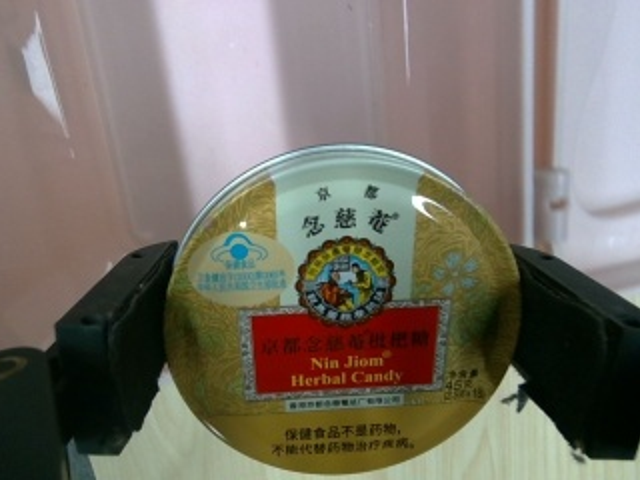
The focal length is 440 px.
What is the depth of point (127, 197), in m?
0.228
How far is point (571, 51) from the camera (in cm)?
12.6
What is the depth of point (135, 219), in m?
0.229
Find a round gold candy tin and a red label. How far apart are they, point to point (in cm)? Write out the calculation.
Round gold candy tin: pixel (341, 327), depth ≈ 7.4 cm
Red label: pixel (375, 355), depth ≈ 7.6 cm
Gap in the image plane ≈ 0.8 cm
Depth gap = 7.6 - 7.4 = 0.2 cm
Total distance = √(gap in the image plane² + depth gap²) = √(0.8² + 0.2²) = 0.8 cm
